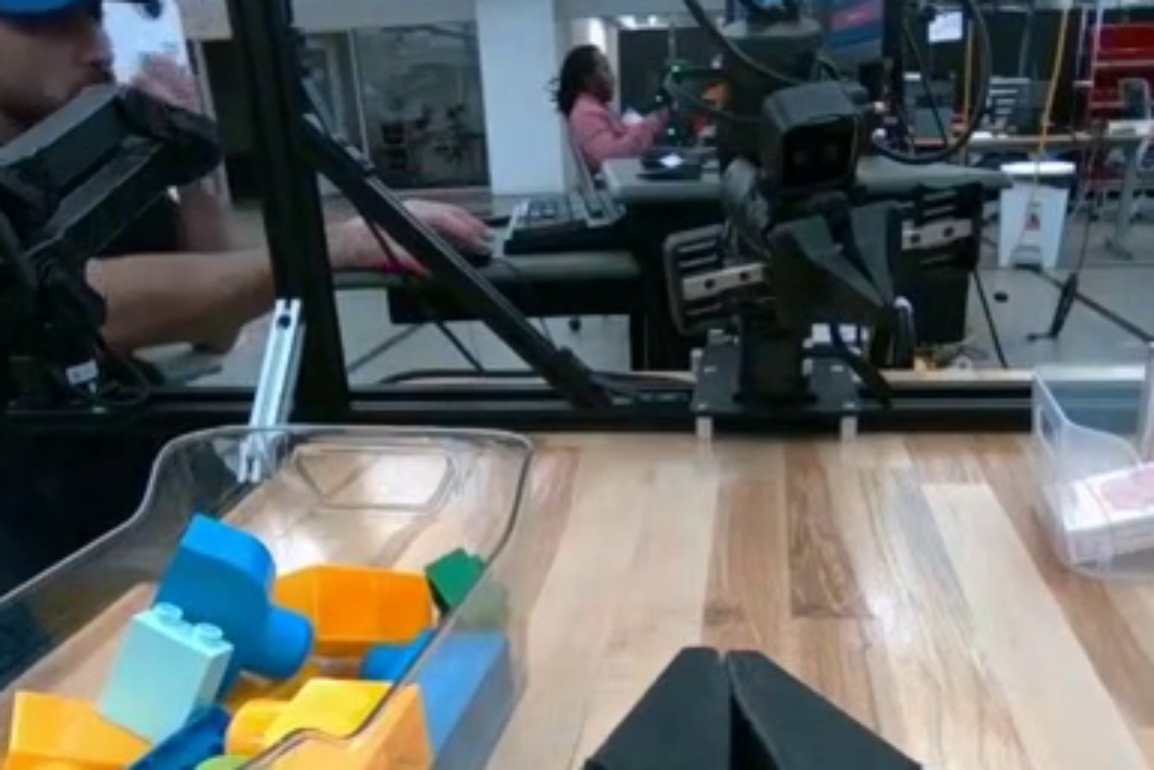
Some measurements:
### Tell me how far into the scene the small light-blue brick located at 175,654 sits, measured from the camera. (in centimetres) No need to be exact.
32cm

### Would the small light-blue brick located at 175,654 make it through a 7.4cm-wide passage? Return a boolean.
true

